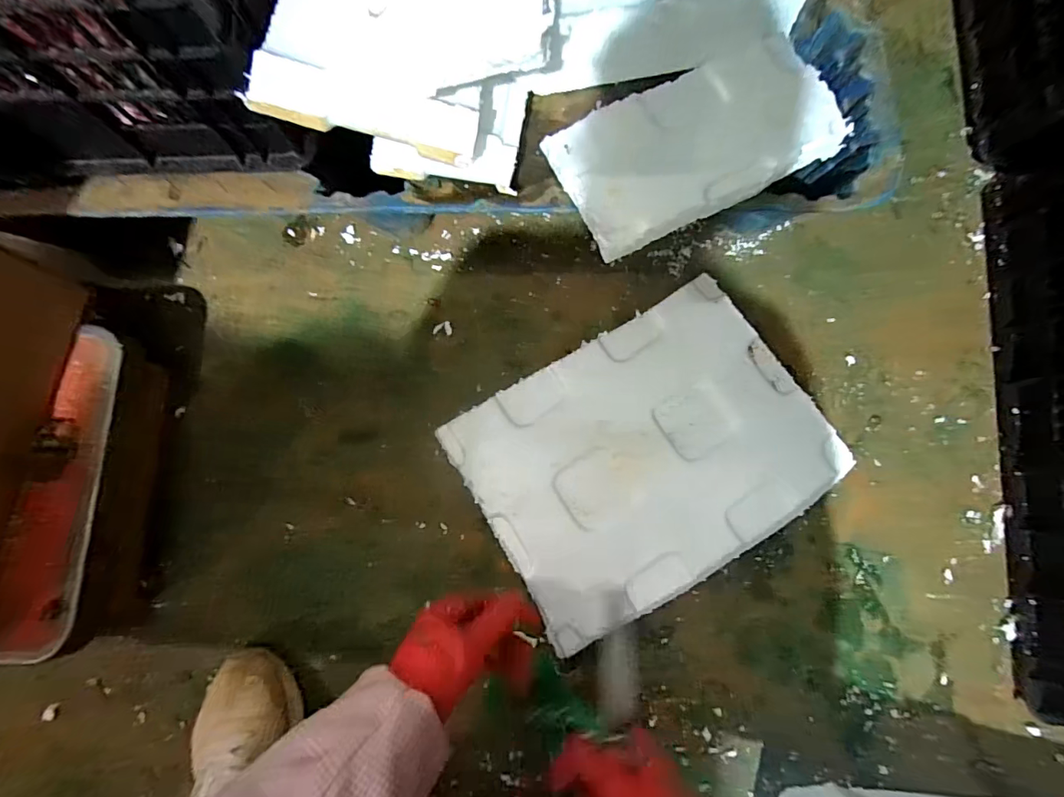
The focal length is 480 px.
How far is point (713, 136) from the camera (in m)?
0.404
